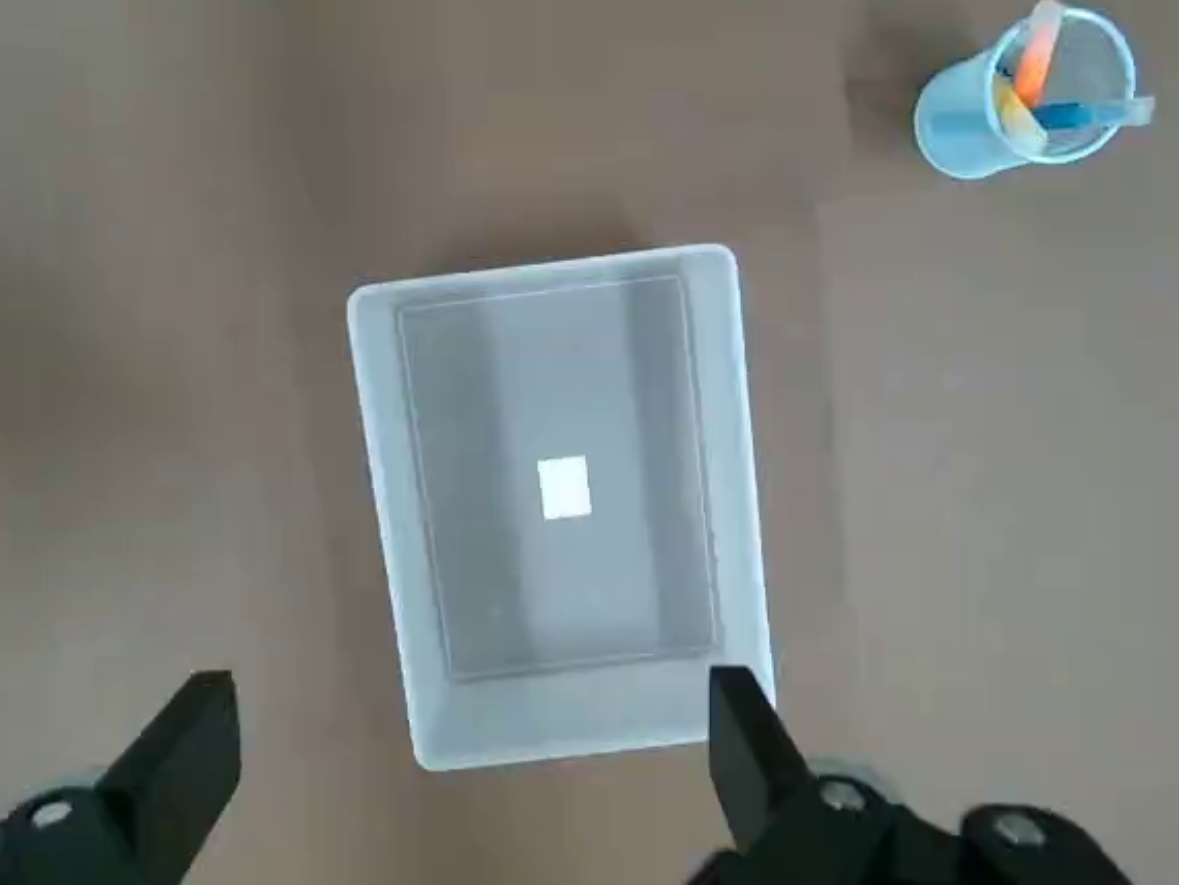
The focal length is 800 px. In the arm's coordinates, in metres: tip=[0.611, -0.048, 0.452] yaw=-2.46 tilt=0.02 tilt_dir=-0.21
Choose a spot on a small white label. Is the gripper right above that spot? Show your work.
Small white label: pixel (565, 491)
Where the gripper would land: (522, 406)
Offset right in the picture ≈ 0.032 m
Offset up in the picture ≈ -0.063 m
Picture right, in the arm's axes = (cos(yaw), sin(yaw)) = (cos(-2.46), sin(-2.46)) = (-0.777, -0.630)
Picture up, in the arm's axes = (-sin(yaw), cos(yaw)) = (0.630, -0.777)
Move = offset right × picture right + offset up × picture up = 0.032 × (-0.777, -0.630) + (-0.063) × (0.630, -0.777) = (-0.065, 0.029) m
Goal = tip + move = (0.611, -0.048) + (-0.065, 0.029) = (0.546, -0.019) m
Distance to move = √((-0.065)² + 0.029²) = 0.071 m
Lined up (within 0.02 m)? 0.071 ≥ 0.02, so no
